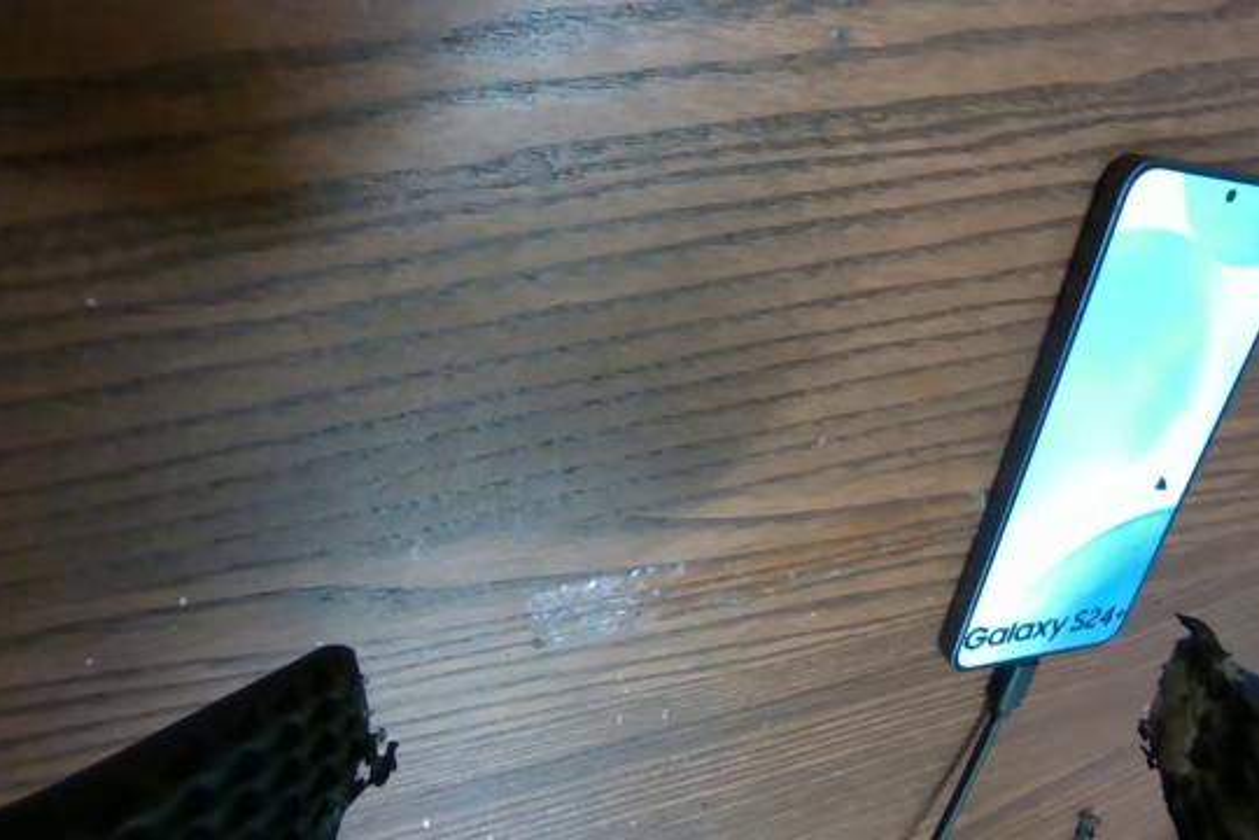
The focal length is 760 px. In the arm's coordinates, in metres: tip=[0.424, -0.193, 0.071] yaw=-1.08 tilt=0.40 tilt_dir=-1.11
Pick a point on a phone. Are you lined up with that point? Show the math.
Phone: at (1145, 407)
Going straight down, the gripper lands at: (589, 430)
Gap right in the picture ≈ 0.156 m
Gap up in the picture ≈ -0.019 m (measured in the arm's xy plane; from this camera angle, the point appears above the landing spot)
Picture right, in the arm's axes = (cos(yaw), sin(yaw)) = (cos(-1.08), sin(-1.08)) = (0.471, -0.882)
Picture up, in the arm's axes = (-sin(yaw), cos(yaw)) = (0.882, 0.471)
Move = gap right * picture right + gap up * picture up = 0.156 * (0.471, -0.882) + (-0.019) * (0.882, 0.471) = (0.057, -0.147) m
New position = tip + move = (0.424, -0.193) + (0.057, -0.147) = (0.481, -0.340) m
Length of the move = sqrt(0.057^2 + (-0.147)^2) = 0.158 m
Lined up (within 0.02 m)? 0.158 >= 0.02, so no
